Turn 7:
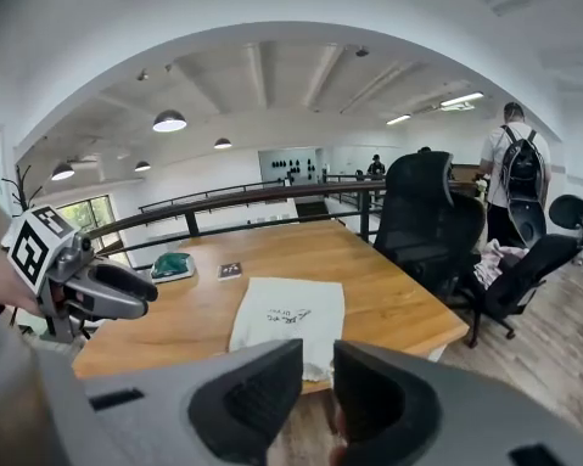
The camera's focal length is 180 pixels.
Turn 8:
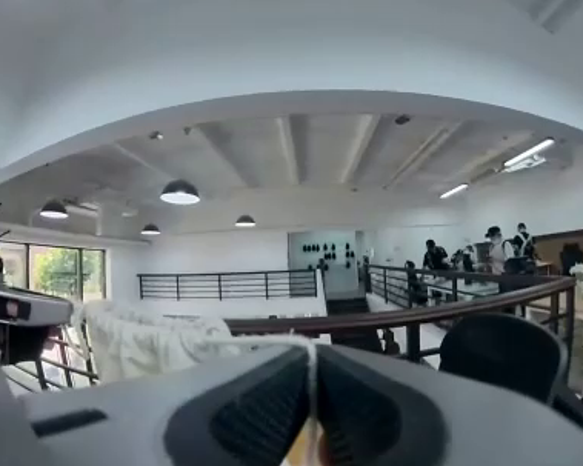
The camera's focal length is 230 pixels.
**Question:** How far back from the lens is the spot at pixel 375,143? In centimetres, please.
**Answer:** 427.6 centimeters

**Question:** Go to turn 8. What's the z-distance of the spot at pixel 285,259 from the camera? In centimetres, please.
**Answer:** 644.1 centimeters

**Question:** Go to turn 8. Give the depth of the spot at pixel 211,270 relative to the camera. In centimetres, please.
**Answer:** 644.6 centimeters

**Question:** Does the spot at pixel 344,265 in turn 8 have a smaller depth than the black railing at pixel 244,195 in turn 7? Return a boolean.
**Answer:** False

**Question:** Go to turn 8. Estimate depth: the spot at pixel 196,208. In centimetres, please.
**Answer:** 642.9 centimeters

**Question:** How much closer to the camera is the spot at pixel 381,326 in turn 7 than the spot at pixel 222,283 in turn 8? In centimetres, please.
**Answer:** 626.1 centimeters

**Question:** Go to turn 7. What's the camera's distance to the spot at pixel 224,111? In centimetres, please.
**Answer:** 525.6 centimeters

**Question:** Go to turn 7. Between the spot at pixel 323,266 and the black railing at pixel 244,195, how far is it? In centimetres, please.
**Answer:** 81.1 centimeters

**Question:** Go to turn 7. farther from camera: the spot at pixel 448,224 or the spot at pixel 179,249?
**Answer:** The spot at pixel 179,249

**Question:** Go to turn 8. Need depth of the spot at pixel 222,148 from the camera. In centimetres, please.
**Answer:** 445.4 centimeters

